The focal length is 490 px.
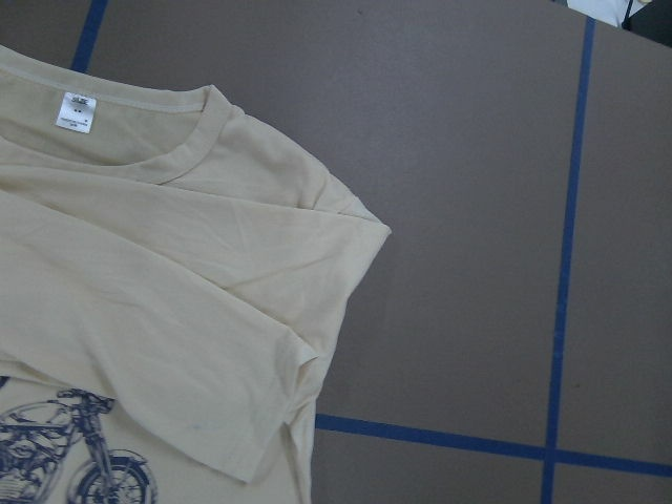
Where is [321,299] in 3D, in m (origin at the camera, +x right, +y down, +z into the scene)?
(-0.011, 0.033, 0.355)

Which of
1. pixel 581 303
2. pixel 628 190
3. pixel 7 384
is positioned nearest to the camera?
pixel 7 384

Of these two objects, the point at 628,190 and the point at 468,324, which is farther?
the point at 628,190

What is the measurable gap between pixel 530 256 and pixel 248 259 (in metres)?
0.230

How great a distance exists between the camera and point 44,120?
1.070ft

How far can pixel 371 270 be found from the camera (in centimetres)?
36.8

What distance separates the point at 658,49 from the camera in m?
0.472

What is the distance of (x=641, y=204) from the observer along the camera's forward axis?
17.29 inches

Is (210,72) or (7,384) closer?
(7,384)

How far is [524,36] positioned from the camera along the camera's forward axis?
1.425 ft

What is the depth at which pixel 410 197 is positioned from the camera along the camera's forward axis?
0.384 metres

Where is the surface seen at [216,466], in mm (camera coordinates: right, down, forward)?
(-79, 139, 321)

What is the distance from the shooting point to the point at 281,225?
0.355 meters

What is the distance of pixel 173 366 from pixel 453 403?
8.03 inches

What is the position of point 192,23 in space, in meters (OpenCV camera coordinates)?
(-0.107, -0.171, 0.361)

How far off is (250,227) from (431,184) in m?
0.148

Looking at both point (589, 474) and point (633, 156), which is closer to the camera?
point (589, 474)

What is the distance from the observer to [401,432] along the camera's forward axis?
0.355 m

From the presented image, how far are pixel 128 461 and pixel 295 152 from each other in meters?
0.237

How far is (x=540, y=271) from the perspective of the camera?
403 millimetres

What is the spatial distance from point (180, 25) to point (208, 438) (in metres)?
0.294

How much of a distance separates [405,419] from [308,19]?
0.316m

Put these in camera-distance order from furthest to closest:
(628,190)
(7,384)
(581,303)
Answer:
(628,190) > (581,303) > (7,384)
